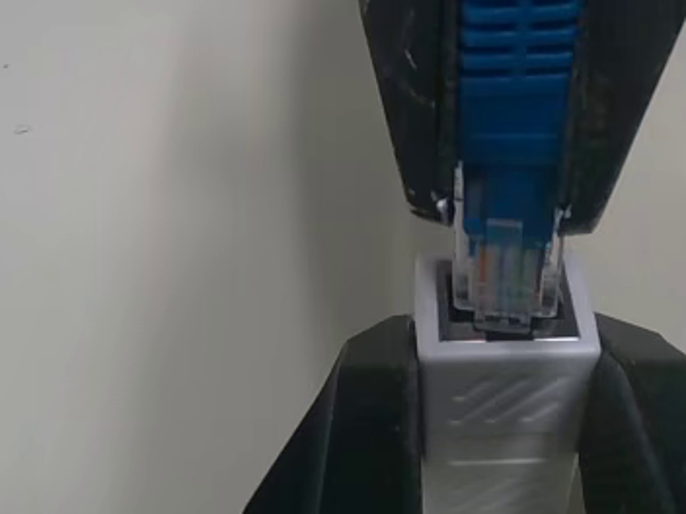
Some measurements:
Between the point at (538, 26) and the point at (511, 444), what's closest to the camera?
point at (538, 26)

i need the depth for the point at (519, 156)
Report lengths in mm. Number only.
71

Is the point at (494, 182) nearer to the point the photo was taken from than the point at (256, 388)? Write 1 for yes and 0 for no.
1

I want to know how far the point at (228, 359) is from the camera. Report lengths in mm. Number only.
127

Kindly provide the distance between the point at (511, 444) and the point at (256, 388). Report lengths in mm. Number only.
47

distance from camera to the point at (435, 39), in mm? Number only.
66

